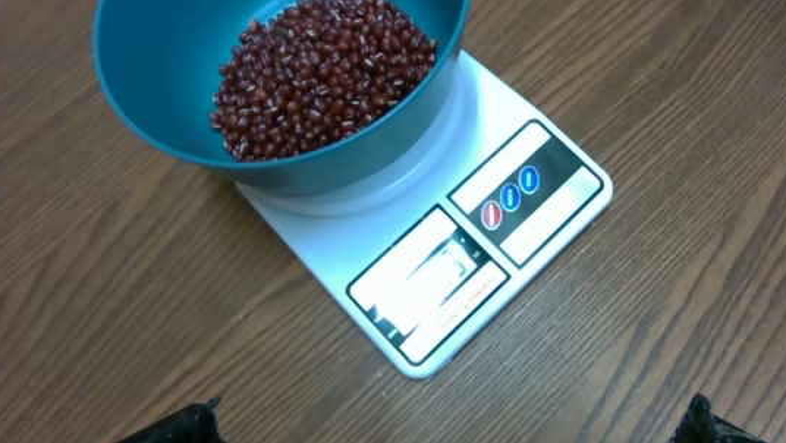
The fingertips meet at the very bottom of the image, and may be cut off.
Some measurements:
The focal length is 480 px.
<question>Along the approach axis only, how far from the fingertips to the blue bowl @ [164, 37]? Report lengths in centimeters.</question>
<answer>19.1 centimeters</answer>
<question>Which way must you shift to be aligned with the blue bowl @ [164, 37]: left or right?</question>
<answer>Left</answer>
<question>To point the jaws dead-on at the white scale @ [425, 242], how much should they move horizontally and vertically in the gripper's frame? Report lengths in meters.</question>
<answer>Left: 0.015 meters, then down: 0.029 meters</answer>
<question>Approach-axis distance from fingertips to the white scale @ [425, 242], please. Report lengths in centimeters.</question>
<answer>16.0 centimeters</answer>
